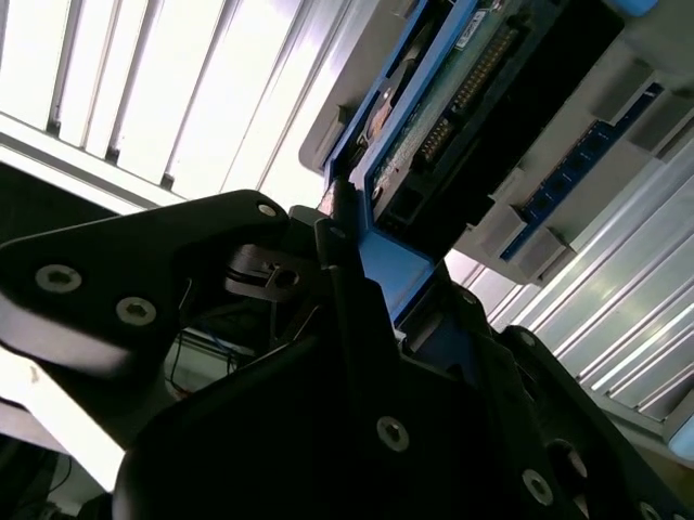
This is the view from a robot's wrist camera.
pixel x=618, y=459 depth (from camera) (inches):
4
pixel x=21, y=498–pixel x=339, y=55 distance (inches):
78
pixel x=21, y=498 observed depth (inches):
60
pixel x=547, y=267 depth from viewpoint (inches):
12
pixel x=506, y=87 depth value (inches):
4
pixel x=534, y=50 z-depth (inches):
4
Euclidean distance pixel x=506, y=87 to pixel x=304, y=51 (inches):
7
